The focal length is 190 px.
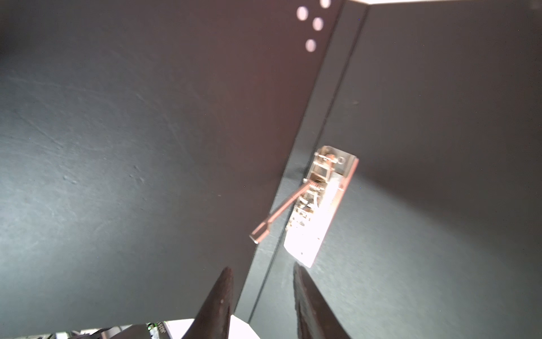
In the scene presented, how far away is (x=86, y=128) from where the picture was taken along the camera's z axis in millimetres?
102

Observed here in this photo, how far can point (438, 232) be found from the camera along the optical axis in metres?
0.120

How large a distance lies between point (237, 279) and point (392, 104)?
20.6 cm

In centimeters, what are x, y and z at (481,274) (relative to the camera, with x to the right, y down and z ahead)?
(12.7, 5.7, 10.9)

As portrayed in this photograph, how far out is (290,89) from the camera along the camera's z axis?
160mm

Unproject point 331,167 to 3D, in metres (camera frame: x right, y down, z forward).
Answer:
(0.058, -0.001, 0.157)

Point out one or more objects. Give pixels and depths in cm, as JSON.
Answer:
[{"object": "shiny metal clip", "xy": [317, 205], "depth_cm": 16.4}]

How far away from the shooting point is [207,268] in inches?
6.97

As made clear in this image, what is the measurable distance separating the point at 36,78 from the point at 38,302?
12.4 centimetres

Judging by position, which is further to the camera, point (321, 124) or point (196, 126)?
point (321, 124)

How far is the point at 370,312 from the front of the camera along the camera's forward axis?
0.142 metres

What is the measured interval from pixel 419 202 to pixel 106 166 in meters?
0.197

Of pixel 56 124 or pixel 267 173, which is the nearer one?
pixel 56 124

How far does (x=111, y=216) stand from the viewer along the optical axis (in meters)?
0.121

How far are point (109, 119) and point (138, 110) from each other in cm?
1.5

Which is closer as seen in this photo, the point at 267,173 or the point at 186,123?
the point at 186,123

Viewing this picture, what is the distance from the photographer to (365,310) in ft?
0.473

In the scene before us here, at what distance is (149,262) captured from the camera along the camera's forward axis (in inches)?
5.70
